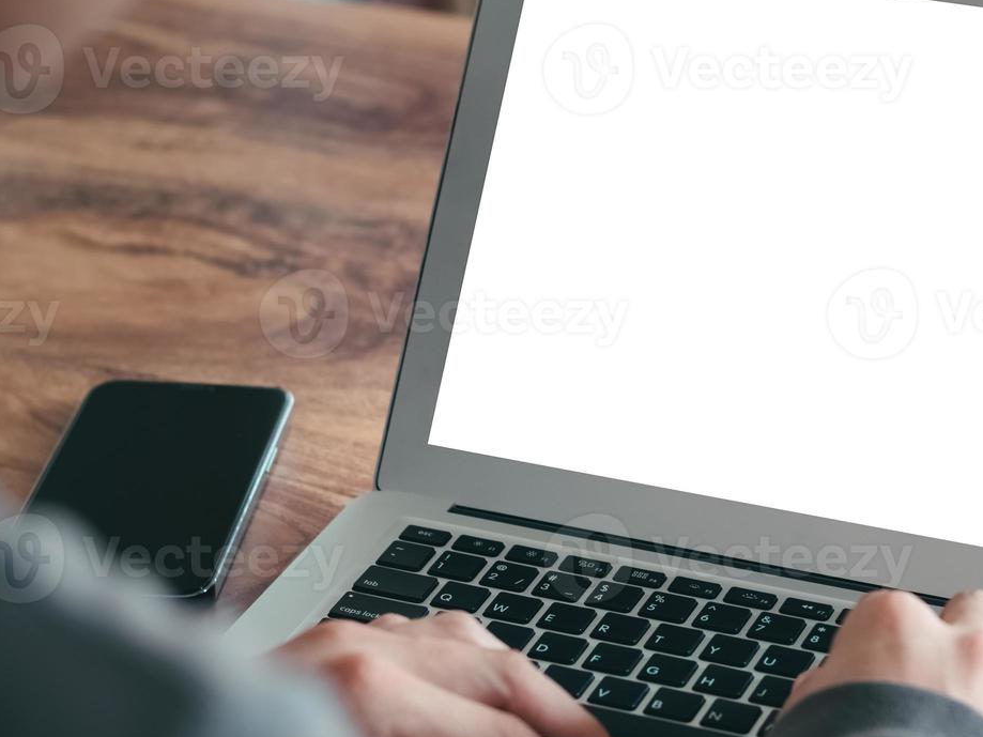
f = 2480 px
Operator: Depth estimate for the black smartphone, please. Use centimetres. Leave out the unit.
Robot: 92.7
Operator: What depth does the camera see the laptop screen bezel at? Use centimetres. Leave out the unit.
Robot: 86.0
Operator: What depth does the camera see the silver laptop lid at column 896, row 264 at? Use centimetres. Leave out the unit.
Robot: 86.5
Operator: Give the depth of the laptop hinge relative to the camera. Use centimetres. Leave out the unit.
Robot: 85.6
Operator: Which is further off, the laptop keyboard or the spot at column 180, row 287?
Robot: spot at column 180, row 287
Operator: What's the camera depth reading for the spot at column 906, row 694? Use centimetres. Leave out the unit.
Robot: 71.0
